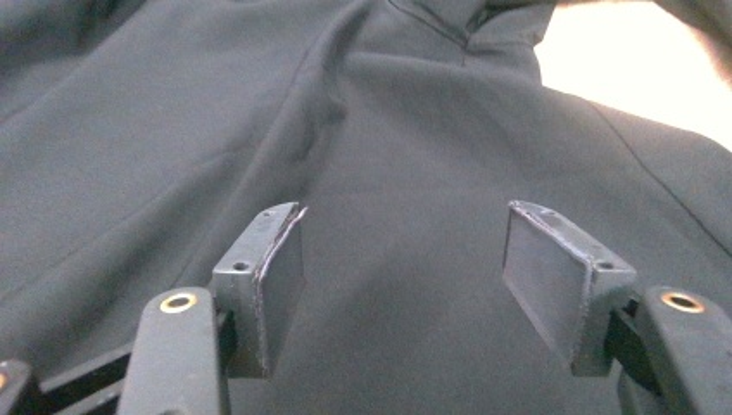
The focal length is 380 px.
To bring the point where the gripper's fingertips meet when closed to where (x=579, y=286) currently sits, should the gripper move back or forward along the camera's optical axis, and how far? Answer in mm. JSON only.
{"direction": "back", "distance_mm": 41}

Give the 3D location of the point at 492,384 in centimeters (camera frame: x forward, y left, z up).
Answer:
(12.6, -4.4, -6.0)

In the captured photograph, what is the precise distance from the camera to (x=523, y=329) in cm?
13.4

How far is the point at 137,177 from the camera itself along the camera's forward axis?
0.18 m

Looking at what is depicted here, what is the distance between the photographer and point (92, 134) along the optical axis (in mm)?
192

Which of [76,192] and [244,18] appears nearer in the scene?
[76,192]

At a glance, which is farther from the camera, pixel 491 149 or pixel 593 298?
pixel 491 149

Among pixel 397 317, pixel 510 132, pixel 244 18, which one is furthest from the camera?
pixel 244 18

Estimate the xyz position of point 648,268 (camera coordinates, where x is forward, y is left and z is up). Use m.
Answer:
(0.143, -0.109, -0.024)

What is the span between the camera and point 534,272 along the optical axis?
0.289ft

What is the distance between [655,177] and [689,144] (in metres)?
0.03

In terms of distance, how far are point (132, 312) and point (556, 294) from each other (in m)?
0.15

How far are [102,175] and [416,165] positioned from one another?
0.492ft

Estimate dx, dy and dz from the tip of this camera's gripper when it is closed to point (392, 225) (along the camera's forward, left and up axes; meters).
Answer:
(0.043, -0.001, -0.001)

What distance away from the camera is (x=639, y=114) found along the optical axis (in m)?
0.18

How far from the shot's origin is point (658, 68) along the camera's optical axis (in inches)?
7.47

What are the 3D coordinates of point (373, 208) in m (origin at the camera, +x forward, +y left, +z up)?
(0.159, -0.004, -0.001)

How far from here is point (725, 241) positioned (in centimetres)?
14.4

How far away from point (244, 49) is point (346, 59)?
0.06 metres

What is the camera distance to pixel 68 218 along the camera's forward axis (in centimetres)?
16.7

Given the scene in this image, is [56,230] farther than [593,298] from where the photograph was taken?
Yes

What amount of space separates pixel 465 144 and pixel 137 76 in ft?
0.59

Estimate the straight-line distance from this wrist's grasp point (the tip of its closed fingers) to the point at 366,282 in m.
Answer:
0.04

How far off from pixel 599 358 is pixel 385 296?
0.08m

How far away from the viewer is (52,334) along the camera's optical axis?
141 mm

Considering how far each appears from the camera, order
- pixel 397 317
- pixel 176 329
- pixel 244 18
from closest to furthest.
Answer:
pixel 176 329, pixel 397 317, pixel 244 18

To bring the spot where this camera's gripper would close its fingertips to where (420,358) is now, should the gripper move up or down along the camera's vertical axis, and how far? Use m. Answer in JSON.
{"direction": "down", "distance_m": 0.047}
